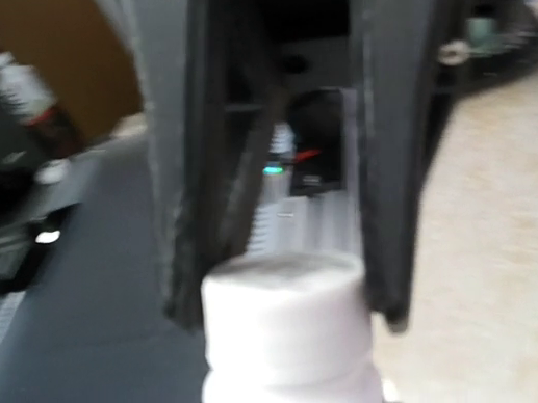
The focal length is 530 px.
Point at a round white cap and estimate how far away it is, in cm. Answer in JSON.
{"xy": [287, 315], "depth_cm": 6.8}
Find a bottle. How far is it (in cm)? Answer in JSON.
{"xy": [19, 86], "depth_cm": 85.2}
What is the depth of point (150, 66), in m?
0.08
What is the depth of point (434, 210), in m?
0.47
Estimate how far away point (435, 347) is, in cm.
36.5
